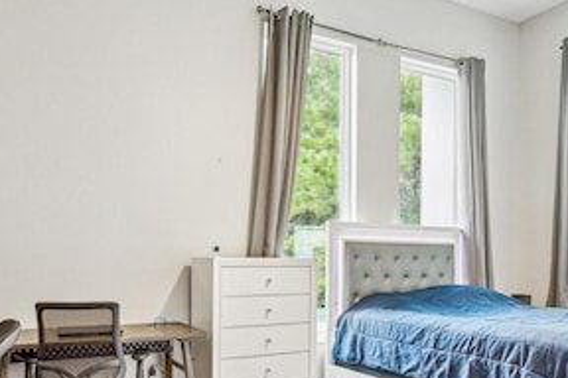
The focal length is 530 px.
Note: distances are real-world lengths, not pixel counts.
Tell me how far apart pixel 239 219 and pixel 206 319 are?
0.81 m

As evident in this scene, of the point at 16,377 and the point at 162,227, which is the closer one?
the point at 16,377

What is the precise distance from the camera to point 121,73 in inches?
127

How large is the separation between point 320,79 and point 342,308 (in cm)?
171

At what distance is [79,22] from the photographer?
316 centimetres

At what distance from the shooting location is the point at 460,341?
272cm

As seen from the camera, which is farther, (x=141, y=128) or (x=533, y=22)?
(x=533, y=22)

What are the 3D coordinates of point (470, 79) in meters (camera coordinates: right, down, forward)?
(1.54, -0.86, 4.72)

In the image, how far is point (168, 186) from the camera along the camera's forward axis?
10.8ft

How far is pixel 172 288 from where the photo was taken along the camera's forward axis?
3203 millimetres

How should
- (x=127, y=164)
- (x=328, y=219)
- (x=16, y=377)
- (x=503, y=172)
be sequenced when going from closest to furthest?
(x=16, y=377) → (x=127, y=164) → (x=328, y=219) → (x=503, y=172)

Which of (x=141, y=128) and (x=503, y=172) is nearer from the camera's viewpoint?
(x=141, y=128)

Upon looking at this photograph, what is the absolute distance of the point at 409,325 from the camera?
3081 millimetres

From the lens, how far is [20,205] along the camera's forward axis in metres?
2.83

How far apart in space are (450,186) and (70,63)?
3193 mm

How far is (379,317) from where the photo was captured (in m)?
3.33

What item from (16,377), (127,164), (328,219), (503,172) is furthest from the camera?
(503,172)

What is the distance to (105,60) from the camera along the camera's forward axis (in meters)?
3.20

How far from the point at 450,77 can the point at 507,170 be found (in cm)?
101

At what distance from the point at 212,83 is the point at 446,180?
2291mm

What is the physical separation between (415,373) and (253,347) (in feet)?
3.07

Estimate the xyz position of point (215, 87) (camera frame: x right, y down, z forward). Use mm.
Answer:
(-454, -627, 3560)

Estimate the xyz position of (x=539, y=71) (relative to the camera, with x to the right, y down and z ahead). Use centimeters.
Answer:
(223, -97, 502)
